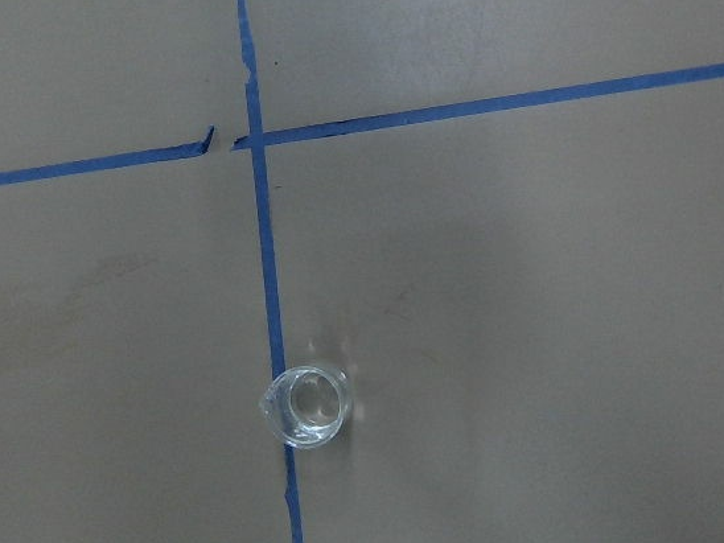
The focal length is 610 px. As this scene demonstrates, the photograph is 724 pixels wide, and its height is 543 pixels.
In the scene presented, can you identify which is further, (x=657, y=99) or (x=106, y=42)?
(x=106, y=42)

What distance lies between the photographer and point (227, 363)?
0.446 metres

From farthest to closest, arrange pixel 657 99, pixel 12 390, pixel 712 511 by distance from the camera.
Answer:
1. pixel 12 390
2. pixel 657 99
3. pixel 712 511

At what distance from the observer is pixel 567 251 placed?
42.2 centimetres

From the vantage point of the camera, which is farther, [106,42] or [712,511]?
[106,42]

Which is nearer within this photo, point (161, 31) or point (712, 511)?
point (712, 511)

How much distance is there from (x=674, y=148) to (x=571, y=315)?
5.41 inches

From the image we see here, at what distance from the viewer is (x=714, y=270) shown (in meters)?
0.410

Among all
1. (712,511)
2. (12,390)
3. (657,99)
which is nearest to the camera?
(712,511)

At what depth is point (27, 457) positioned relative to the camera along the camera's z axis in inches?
18.03

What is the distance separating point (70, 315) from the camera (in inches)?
18.24

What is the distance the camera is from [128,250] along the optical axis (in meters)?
0.462

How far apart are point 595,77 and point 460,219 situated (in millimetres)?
141

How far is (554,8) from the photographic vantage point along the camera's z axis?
437 mm

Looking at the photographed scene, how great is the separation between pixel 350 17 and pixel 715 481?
1.354 ft

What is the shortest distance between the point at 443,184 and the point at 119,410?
28.7cm

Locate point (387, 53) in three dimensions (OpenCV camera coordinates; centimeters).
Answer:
(1.9, -16.2, 45.0)

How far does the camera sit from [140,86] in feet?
1.548

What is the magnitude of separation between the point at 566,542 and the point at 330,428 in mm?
175

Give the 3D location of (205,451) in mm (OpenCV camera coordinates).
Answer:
(-112, 128, 442)

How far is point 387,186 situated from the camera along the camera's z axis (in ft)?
1.449

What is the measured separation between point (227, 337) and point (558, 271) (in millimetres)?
240

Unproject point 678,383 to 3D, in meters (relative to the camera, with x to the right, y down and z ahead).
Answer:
(0.213, 0.076, 0.407)
